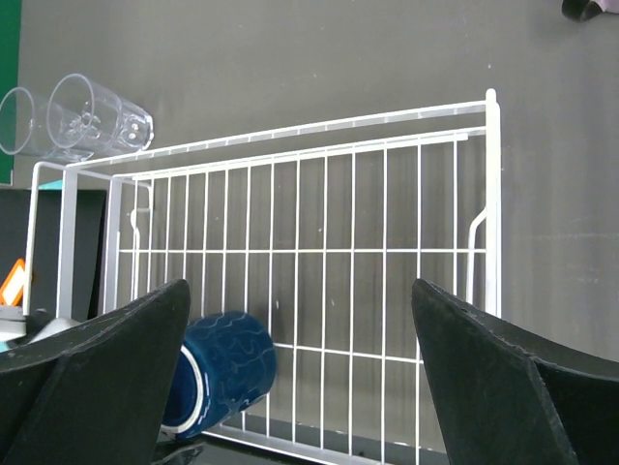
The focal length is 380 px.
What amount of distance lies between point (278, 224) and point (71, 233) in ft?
0.708

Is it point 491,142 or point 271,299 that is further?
point 271,299

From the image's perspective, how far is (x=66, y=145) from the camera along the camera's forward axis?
43.4 cm

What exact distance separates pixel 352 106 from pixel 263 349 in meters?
0.241

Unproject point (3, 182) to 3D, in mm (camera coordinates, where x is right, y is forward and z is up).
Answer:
(-503, 616, 87)

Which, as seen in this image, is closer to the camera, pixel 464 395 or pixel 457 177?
pixel 464 395

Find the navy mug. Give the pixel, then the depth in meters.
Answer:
(219, 374), 0.274 meters

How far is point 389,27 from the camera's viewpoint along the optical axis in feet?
1.162

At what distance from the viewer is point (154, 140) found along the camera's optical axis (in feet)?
1.585

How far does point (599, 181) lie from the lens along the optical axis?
0.913ft

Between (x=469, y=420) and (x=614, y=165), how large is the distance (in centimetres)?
27.3

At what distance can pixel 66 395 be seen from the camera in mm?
71

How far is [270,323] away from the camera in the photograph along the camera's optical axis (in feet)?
1.291

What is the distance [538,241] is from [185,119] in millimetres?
398

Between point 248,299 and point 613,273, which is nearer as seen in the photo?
point 613,273

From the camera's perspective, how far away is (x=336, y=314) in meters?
0.363

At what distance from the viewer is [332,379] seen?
0.361 m

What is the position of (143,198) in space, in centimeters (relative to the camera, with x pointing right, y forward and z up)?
(-21.3, 48.5, 4.8)
